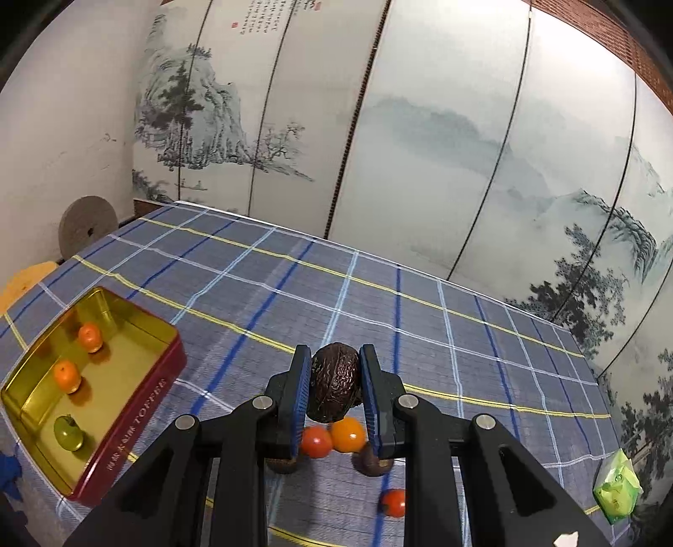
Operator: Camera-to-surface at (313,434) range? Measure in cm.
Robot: Approx. 21.9 centimetres.
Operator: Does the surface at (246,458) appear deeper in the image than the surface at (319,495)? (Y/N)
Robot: N.
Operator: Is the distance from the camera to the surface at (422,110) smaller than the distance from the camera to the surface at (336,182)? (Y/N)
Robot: Y.
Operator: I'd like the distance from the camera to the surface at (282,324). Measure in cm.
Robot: Approx. 36.9 centimetres.
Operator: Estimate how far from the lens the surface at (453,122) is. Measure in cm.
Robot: Approx. 65.4 centimetres.
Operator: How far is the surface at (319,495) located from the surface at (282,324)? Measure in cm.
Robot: Approx. 23.9 centimetres.
